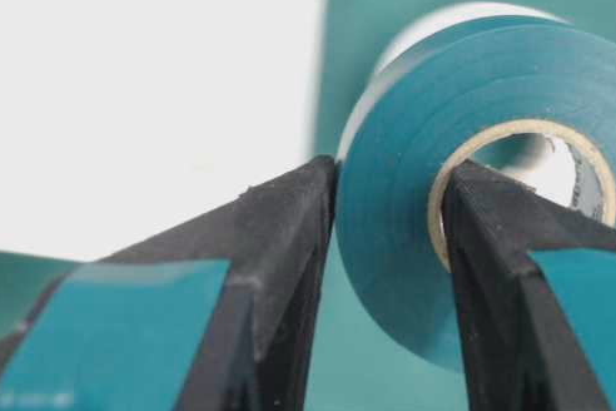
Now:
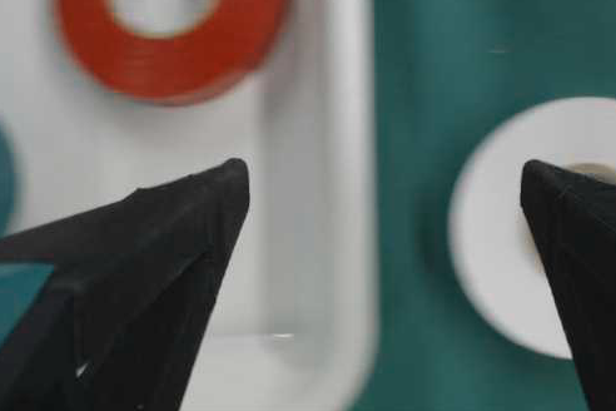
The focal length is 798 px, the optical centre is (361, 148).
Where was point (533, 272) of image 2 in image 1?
hidden
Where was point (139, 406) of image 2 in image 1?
on the gripper
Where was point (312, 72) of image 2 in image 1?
out of view
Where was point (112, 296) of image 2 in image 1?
on the gripper
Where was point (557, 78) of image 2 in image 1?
out of view
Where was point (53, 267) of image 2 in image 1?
on the gripper
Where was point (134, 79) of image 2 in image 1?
out of view
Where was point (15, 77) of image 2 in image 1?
out of view
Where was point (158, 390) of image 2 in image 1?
on the gripper
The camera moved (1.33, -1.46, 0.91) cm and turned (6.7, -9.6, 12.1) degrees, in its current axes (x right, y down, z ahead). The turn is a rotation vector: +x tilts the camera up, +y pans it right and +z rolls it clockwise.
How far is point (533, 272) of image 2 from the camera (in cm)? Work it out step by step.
Match in image 1: hidden, so can't triangulate
Depth ≈ 22.8 cm
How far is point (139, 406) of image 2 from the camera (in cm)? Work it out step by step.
Match in image 1: it moves with the camera, so can't triangulate
Depth ≈ 12.3 cm
